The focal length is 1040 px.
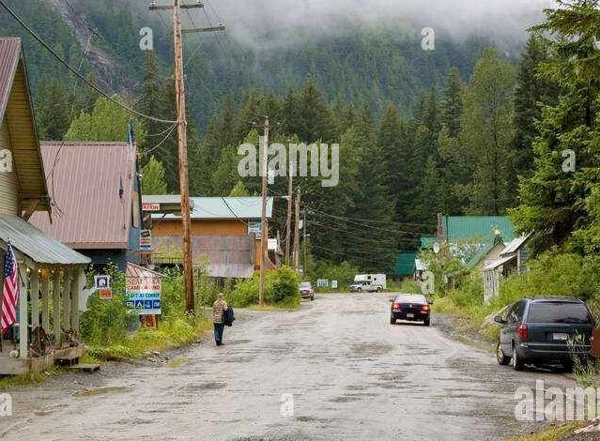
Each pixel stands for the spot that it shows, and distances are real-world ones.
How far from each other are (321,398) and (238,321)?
35749mm

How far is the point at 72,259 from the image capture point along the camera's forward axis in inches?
1057

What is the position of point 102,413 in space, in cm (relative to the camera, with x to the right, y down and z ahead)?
(-328, 321, 1732)

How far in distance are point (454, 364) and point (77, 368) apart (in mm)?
9889

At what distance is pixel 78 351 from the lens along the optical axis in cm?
2693

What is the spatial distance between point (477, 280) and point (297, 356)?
36.7 meters

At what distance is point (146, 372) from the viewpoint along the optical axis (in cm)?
2578

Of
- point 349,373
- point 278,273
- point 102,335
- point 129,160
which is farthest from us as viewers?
point 278,273

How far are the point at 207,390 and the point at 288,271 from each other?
53.5 m

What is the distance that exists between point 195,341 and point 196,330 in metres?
1.79

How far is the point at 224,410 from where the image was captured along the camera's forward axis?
17.1 m

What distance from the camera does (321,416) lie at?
16081mm

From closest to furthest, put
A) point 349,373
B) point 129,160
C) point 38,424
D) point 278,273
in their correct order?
point 38,424, point 349,373, point 129,160, point 278,273

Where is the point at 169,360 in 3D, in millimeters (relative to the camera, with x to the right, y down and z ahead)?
(-3684, 3957, 29380)

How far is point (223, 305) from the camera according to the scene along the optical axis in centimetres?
3524

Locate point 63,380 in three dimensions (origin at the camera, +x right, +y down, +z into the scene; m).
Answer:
(-5.25, 3.55, 23.11)

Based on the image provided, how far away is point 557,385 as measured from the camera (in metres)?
22.5

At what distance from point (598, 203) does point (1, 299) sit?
15.6 metres

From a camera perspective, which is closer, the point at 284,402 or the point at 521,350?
the point at 284,402

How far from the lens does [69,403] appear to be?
19.0 meters

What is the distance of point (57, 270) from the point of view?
26.9 m

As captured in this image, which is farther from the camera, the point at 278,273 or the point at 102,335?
the point at 278,273

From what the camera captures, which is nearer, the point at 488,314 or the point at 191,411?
the point at 191,411
